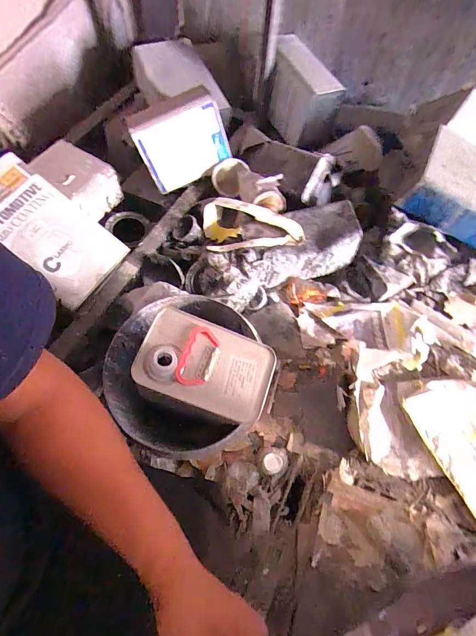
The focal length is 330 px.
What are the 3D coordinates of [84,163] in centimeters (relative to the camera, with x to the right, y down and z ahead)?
(-37.1, -37.1, 79.5)

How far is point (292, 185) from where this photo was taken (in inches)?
29.96

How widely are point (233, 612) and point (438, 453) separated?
0.615 m

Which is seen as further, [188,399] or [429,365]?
[429,365]

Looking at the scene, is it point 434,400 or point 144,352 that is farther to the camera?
point 434,400

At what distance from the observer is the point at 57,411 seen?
0.319m

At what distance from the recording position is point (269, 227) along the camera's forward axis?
0.744 meters

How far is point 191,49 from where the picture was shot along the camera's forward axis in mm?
1060

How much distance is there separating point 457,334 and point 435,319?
0.063m

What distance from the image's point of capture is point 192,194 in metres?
0.841

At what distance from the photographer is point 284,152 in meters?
0.809

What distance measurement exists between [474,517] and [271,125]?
1.113 metres

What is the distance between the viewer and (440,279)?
0.829 metres

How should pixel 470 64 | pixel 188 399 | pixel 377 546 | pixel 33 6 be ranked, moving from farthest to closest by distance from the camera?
pixel 470 64
pixel 33 6
pixel 377 546
pixel 188 399

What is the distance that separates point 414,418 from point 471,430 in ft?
0.432

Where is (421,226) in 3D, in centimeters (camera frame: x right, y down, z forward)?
(42.2, -21.0, 75.5)

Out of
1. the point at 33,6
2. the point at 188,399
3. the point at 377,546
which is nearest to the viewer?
the point at 188,399

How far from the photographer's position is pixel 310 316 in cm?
82.4

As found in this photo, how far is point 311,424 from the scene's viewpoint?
75.2 cm

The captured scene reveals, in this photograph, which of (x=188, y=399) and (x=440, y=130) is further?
(x=440, y=130)

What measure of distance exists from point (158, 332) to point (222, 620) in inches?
11.99

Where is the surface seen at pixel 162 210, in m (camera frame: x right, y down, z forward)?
(-0.203, -0.288, 0.882)

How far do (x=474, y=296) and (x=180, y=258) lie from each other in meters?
0.746
